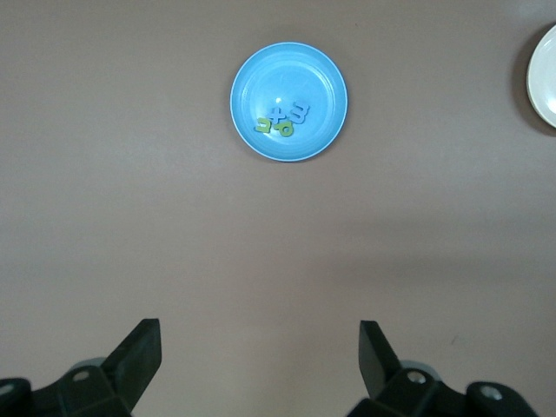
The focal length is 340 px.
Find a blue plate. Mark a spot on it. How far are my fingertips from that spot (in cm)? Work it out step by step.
Where the fingertips would meet: pixel (259, 339), depth ≈ 16.4 cm
Blue plate: pixel (288, 97), depth ≈ 59.0 cm
Forward = object depth - fingertip depth = 59.0 - 16.4 = 42.6 cm
Right of the fingertips ≈ 2.5 cm
Down from the fingertips ≈ -26.3 cm
Total distance = √(forward² + right² + down²) = √(42.6² + 2.5² + (-26.3)²) = 50.1 cm
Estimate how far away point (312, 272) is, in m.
0.626
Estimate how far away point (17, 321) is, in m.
0.642
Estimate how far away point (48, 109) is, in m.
0.604
